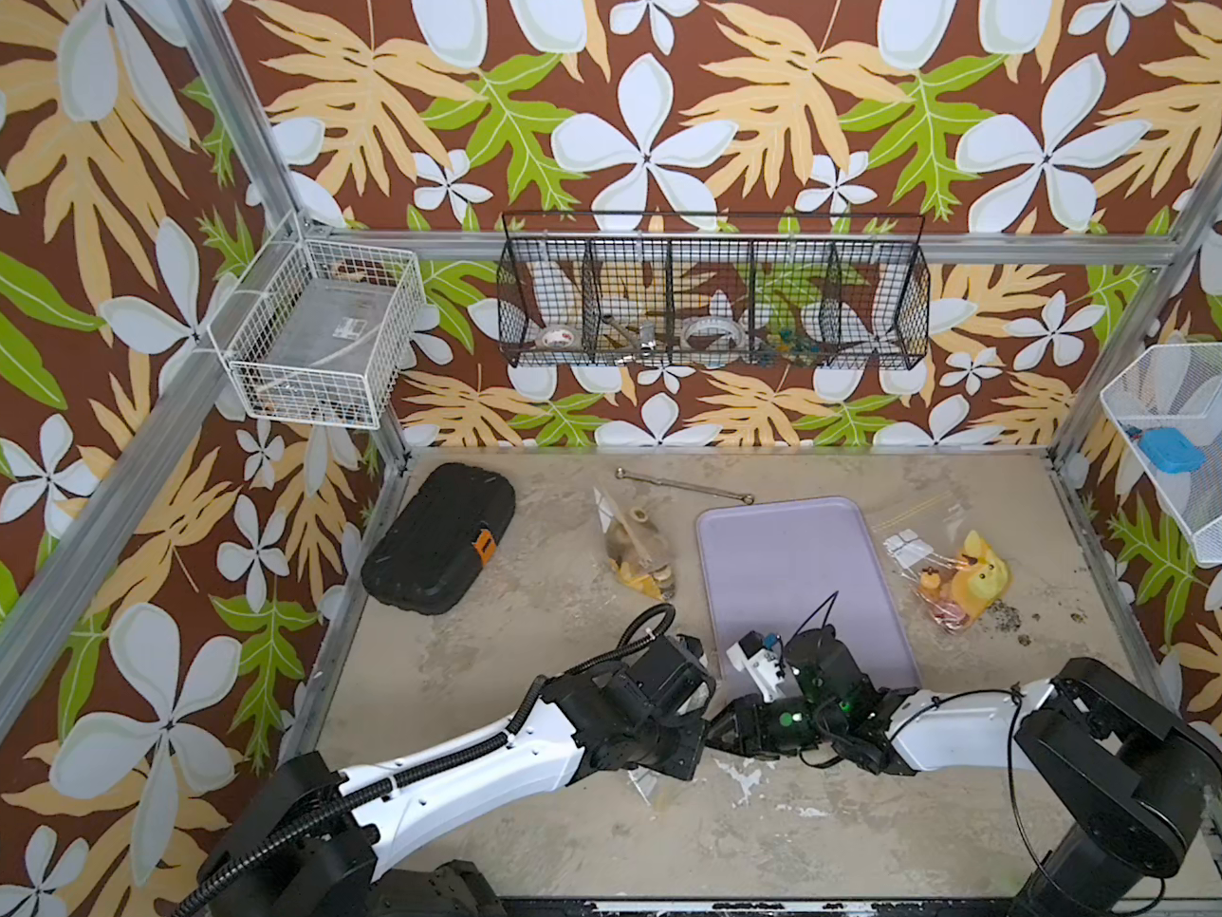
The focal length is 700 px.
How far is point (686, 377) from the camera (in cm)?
115.7
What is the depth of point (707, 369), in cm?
114.1
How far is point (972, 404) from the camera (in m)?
1.20
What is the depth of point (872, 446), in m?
1.27
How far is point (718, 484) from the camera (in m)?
1.20
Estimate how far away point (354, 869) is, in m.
0.41
